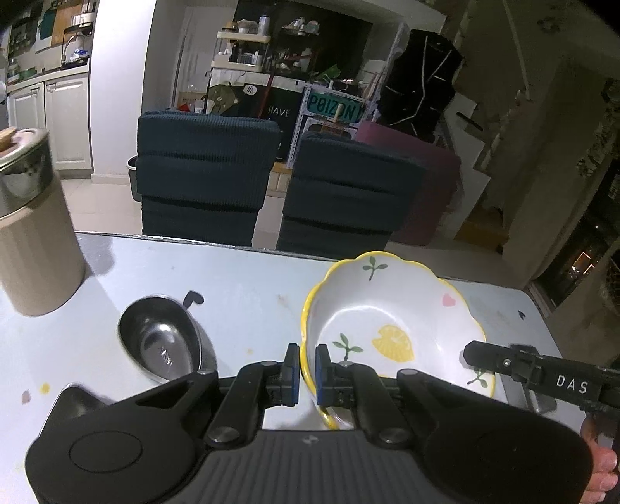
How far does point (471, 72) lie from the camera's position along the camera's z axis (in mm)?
1284

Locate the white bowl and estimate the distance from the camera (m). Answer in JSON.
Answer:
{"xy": [391, 310], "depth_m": 0.208}

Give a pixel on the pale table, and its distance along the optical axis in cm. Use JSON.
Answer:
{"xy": [240, 279], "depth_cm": 39.7}

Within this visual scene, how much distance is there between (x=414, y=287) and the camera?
0.207m

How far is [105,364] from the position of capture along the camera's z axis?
255 mm

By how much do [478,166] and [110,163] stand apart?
2.677 metres

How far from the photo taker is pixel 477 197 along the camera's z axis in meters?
2.008

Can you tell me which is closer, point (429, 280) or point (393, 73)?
point (429, 280)

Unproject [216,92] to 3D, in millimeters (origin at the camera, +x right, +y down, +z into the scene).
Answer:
(-569, -1141, 1423)

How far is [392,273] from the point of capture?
0.205 metres

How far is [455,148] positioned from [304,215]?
5.047 feet

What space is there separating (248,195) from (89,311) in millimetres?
547

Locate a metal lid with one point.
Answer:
[27, 183]

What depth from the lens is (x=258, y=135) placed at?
2.084ft

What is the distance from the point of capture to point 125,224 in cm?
138.9

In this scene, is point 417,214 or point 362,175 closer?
point 362,175

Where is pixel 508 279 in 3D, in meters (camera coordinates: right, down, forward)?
(1.798, -0.004, 2.161)

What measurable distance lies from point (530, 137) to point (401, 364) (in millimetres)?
2597

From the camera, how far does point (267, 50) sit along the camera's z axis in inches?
51.51

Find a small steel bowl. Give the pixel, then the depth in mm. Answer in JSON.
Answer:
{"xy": [163, 341], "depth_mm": 297}

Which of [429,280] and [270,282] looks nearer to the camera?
[429,280]
